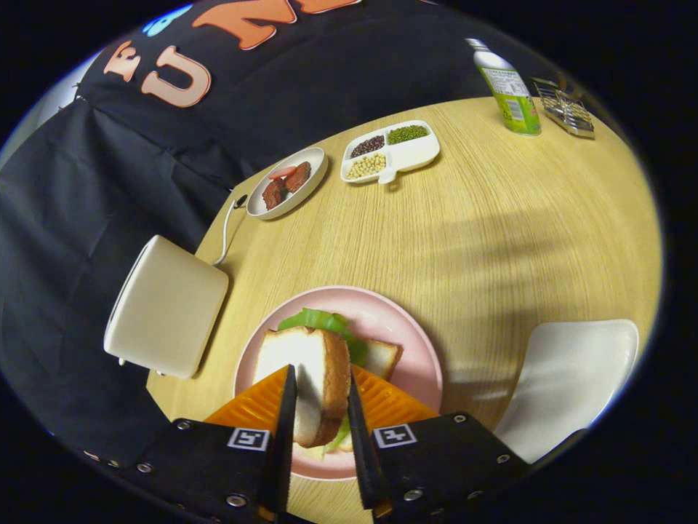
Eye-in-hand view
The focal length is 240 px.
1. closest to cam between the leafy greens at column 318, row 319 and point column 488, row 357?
point column 488, row 357
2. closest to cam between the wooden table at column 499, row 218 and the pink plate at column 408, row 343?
the pink plate
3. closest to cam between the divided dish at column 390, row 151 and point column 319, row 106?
the divided dish at column 390, row 151
